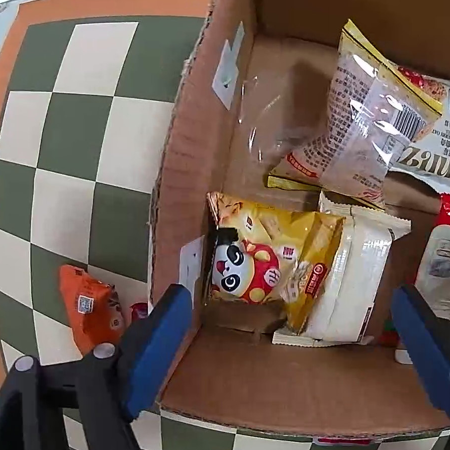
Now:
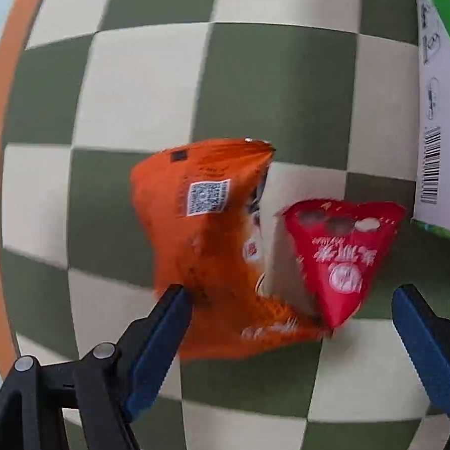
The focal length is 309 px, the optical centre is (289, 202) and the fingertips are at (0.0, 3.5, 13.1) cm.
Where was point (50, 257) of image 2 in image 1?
[22, 300]
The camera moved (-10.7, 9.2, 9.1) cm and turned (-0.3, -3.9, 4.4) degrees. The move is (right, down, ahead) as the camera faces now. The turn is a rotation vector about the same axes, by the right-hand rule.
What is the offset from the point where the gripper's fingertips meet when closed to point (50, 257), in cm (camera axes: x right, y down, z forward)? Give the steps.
In image 1: (22, 300)
Lens distortion: too large to triangulate
Depth by eye ≈ 16.2 cm
Right of the camera ≈ -16.3 cm
Down from the camera ≈ 3.8 cm
From the fingertips = (right, down, depth) - fingertips = (-16.3, 3.8, 16.2) - (0.0, 3.5, 13.1) = (-16.3, 0.3, 3.1) cm
Between the fingers? no
